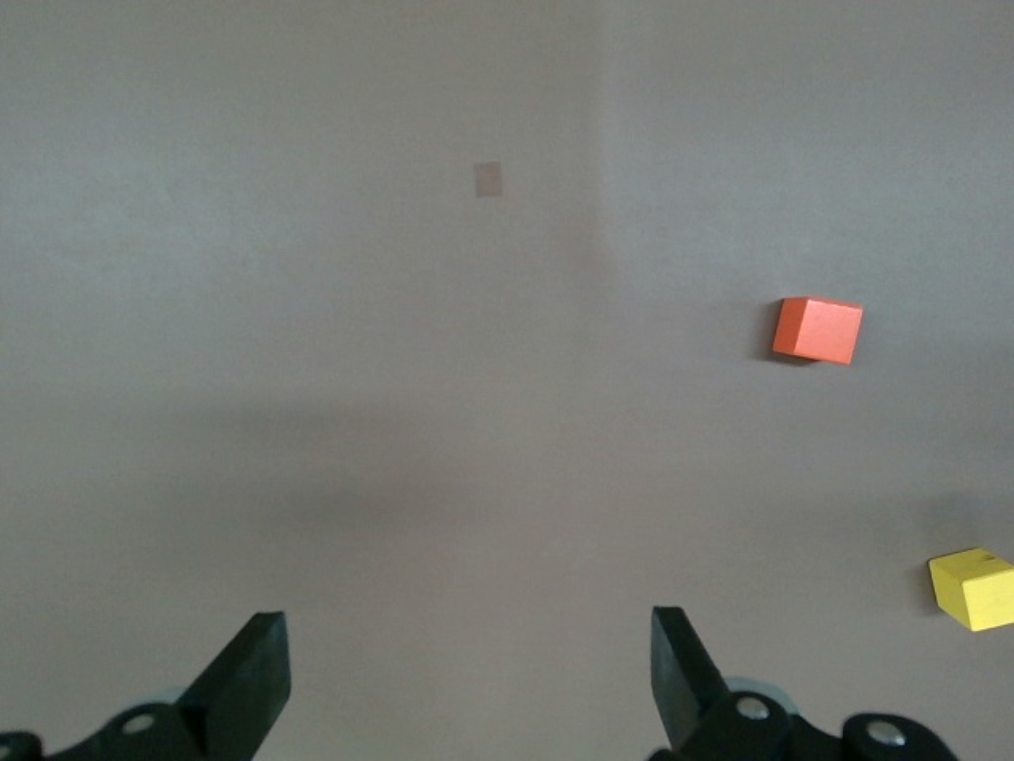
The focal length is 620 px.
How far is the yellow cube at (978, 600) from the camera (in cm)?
51.8
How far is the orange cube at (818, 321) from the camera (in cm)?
51.0
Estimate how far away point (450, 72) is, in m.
0.529
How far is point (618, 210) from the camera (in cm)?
54.1
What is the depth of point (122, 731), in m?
0.101
